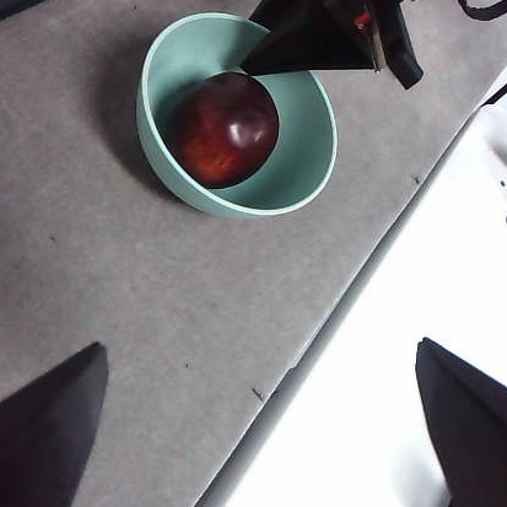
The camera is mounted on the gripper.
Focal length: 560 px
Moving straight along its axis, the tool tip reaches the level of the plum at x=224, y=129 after 7 inches.
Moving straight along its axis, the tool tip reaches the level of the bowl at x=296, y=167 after 9 inches.
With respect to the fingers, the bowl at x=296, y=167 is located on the right.
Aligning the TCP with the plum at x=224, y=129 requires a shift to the left.
